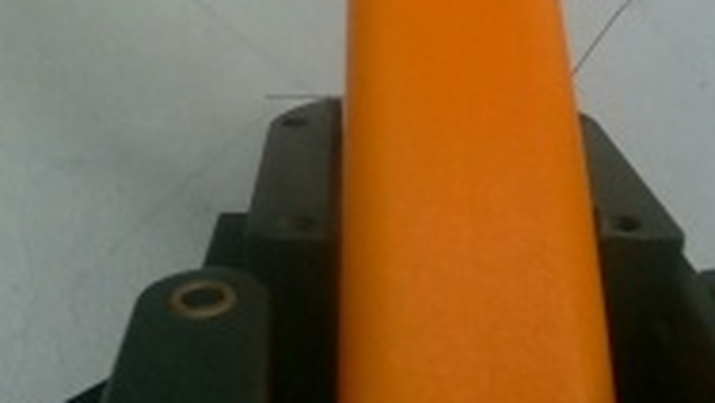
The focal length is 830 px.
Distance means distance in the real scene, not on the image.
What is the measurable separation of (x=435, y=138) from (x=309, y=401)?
28 millimetres

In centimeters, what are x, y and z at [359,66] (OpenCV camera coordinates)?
(0.0, -1.4, 8.5)

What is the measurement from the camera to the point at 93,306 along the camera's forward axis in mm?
164

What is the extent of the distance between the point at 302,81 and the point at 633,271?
125mm

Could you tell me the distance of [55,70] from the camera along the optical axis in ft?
0.607

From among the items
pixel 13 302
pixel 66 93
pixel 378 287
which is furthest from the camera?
pixel 66 93

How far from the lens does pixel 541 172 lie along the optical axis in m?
0.078

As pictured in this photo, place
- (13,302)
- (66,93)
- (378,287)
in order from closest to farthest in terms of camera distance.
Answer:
1. (378,287)
2. (13,302)
3. (66,93)

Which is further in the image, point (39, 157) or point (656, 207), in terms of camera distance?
point (39, 157)

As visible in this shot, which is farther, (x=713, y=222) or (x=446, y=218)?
(x=713, y=222)

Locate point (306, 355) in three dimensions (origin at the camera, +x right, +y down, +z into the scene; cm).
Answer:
(-0.5, 1.5, 8.2)

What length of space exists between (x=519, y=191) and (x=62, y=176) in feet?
0.408

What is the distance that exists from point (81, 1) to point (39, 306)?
7.5cm

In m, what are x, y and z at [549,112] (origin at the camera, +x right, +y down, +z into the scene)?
(0.019, -0.009, 0.081)

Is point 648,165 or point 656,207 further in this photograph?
point 648,165

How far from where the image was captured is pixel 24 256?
166mm

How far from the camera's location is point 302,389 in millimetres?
82

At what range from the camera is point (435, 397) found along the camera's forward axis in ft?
0.227

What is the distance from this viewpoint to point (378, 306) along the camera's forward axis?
0.239 ft

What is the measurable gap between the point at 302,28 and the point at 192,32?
2.7 centimetres

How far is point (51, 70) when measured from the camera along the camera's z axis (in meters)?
0.185

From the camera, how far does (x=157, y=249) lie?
0.171 metres
